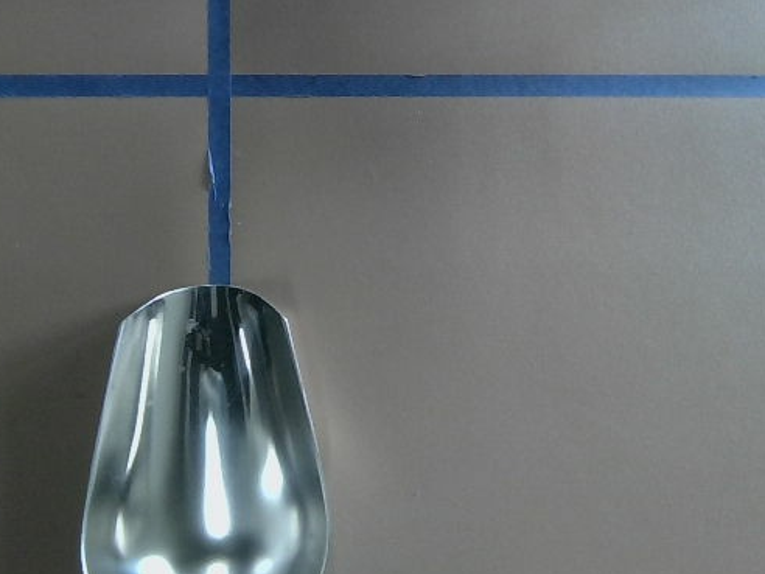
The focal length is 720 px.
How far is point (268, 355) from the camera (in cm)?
31.4
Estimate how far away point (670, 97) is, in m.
0.332
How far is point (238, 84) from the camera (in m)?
0.323
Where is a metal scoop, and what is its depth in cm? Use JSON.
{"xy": [206, 515], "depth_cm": 29.9}
